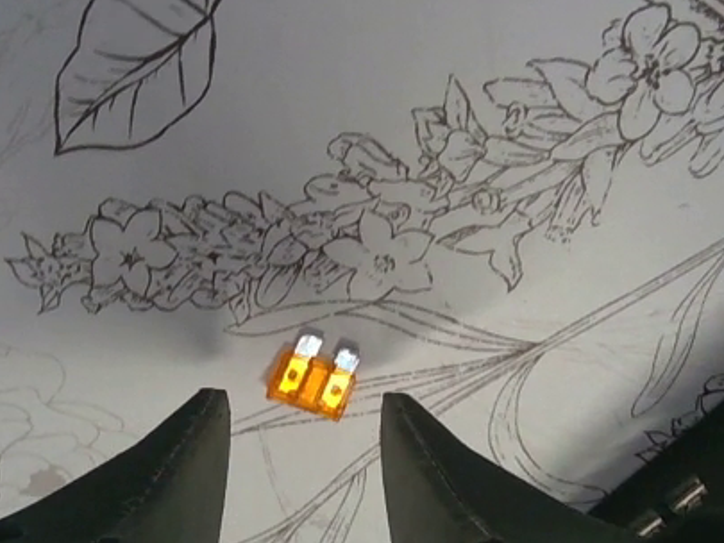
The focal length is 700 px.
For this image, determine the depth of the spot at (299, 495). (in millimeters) 178 millimeters
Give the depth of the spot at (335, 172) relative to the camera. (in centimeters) 14.2 centimeters
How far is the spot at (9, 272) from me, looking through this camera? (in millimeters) 148 millimeters
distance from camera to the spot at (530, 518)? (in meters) 0.079 meters
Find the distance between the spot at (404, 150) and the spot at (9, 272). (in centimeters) 8.9 centimeters
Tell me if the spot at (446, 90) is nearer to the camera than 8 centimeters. no
